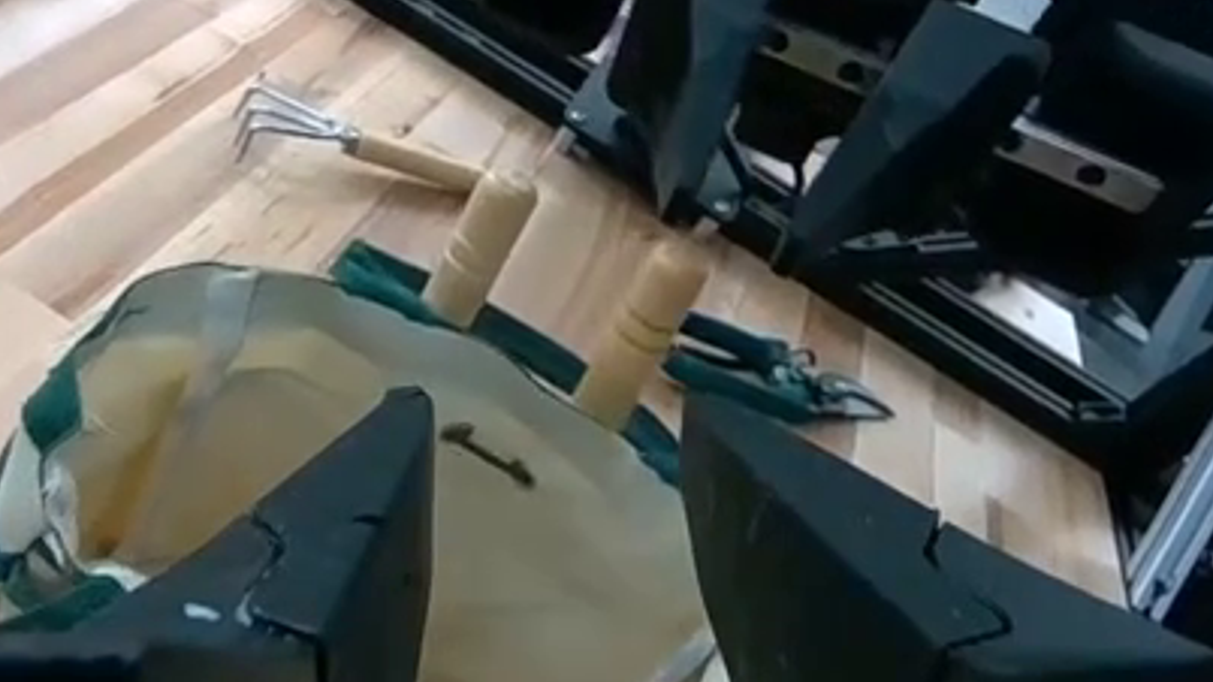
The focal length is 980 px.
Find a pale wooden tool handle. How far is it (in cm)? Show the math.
Position in the image: (499, 209)
Edge pixels: (442, 315), (514, 179)
Size in the image = √((514 - 442)² + (315 - 179)²) = 154 px
Actual size ≈ 4.1 cm
Distance from the camera = focal length · actual size / size in the image = 980 · 4.1 / 154 = 26.1 cm
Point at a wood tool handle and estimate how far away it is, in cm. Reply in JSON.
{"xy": [384, 152], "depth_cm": 53.2}
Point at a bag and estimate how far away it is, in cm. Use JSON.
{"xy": [236, 360], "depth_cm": 24.3}
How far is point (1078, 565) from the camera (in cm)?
56.4
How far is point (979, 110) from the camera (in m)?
0.215
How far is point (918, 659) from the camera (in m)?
0.058
